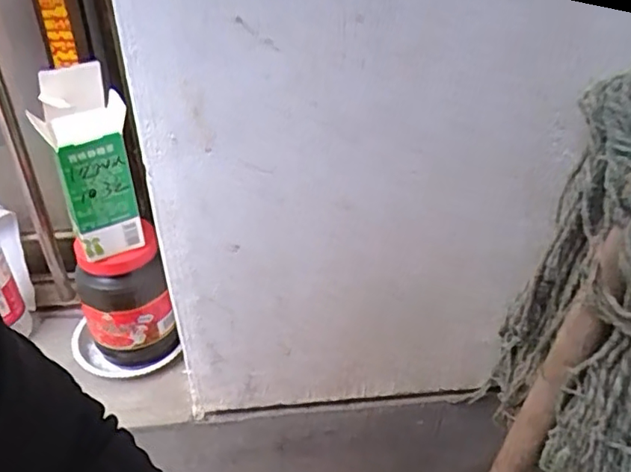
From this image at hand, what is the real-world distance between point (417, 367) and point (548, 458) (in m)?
0.15

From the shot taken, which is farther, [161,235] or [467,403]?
[467,403]

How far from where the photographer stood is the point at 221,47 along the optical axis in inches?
14.93

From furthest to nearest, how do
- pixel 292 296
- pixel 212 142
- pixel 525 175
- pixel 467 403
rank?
1. pixel 467 403
2. pixel 292 296
3. pixel 525 175
4. pixel 212 142

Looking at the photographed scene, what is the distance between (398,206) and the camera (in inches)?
18.91

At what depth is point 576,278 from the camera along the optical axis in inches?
18.61

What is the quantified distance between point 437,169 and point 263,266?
16.2cm

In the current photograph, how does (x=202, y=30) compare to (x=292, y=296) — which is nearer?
(x=202, y=30)

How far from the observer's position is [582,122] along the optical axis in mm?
422

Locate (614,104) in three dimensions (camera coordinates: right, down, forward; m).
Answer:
(0.190, -0.084, 0.371)

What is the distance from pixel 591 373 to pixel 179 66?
1.172 feet

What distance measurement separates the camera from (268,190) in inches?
17.46

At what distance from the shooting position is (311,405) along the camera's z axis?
0.60 m

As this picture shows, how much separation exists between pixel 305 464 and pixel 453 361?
0.21 metres

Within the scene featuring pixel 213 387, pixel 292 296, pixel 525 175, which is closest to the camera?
pixel 525 175

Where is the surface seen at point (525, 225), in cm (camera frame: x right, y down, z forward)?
(17.6, -0.8, 49.0)

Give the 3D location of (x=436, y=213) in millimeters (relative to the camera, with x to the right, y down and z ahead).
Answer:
(103, -19, 494)

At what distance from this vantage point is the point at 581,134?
0.43 m

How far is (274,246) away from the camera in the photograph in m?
0.47

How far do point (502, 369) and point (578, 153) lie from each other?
244mm

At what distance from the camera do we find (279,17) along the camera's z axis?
0.39 metres

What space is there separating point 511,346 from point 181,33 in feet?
1.33
